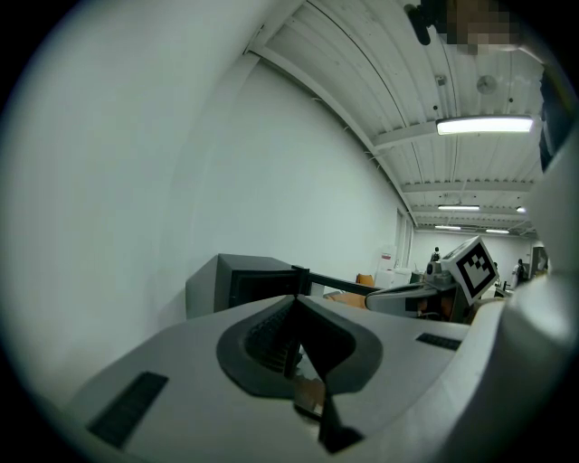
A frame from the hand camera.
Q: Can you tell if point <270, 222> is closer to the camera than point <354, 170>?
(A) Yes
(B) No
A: (A)
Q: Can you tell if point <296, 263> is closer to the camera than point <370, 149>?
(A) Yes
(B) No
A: (A)
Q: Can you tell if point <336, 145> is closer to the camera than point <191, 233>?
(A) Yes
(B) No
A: (B)
